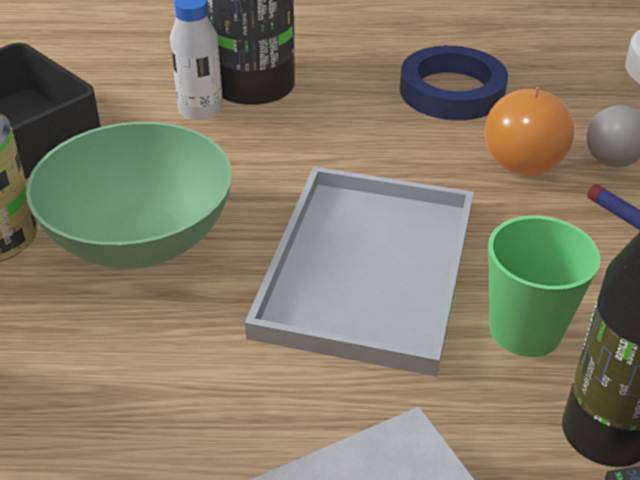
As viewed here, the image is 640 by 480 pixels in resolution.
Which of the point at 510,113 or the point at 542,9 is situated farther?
the point at 542,9

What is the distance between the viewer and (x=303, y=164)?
832 millimetres

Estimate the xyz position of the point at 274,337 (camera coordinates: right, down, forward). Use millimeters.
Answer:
(-34, 72, 656)

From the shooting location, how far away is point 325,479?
1.771 ft

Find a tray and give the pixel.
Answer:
(365, 271)

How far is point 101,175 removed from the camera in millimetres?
778

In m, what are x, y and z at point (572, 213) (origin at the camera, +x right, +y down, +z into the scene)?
(0.222, -0.023, 0.780)

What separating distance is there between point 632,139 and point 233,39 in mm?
385

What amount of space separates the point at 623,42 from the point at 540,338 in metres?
0.515

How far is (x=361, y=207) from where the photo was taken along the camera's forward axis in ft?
2.558

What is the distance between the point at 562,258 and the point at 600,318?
134 millimetres

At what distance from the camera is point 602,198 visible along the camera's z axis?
77.7 centimetres

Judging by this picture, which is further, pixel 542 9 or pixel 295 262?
pixel 542 9

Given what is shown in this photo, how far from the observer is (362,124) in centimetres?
88.3

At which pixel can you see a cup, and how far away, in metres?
(540, 261), 0.666 metres

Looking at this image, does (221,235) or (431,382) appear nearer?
(431,382)

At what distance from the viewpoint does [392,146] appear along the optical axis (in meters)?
0.855

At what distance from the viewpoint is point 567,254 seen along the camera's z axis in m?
0.650

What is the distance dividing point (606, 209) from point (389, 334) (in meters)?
0.250
